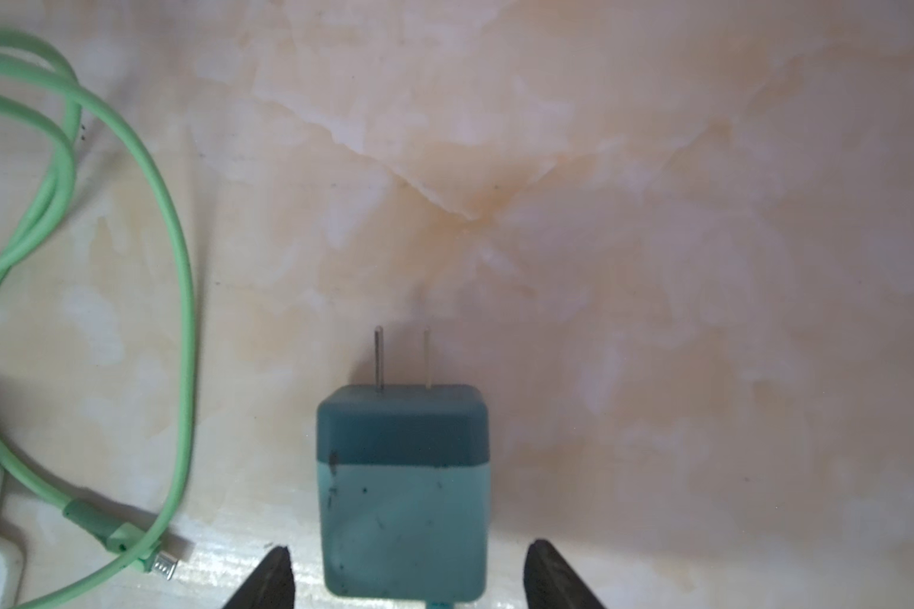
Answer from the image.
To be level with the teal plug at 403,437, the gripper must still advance 1.3 centimeters.
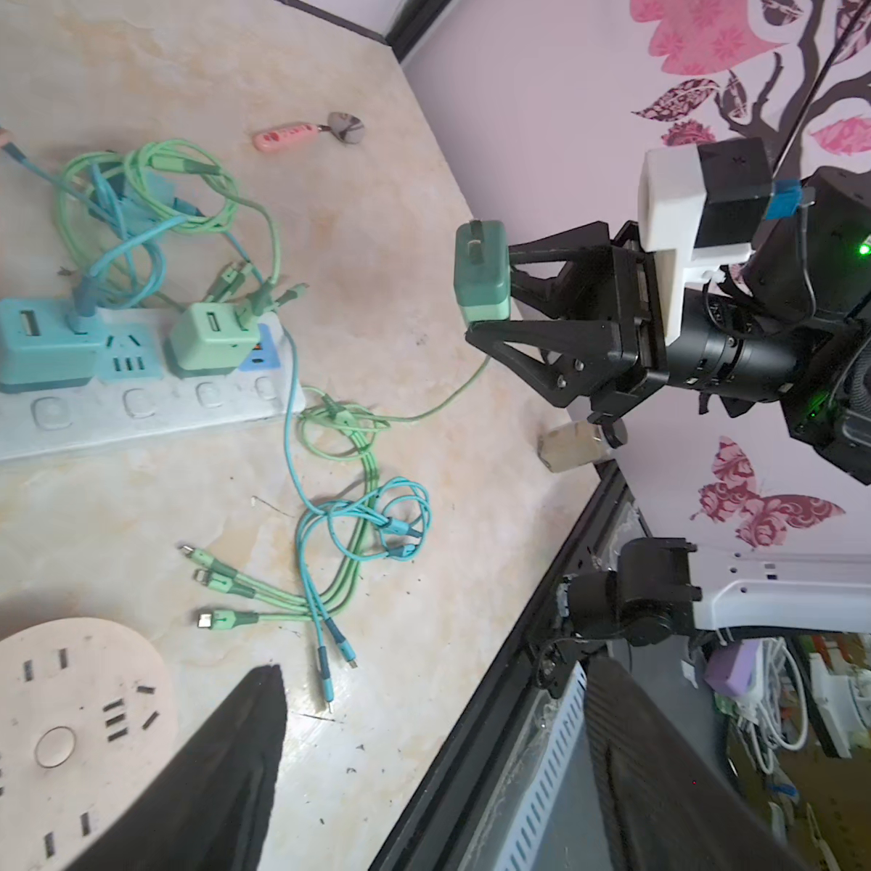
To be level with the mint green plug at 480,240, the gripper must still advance 20.4 centimeters.
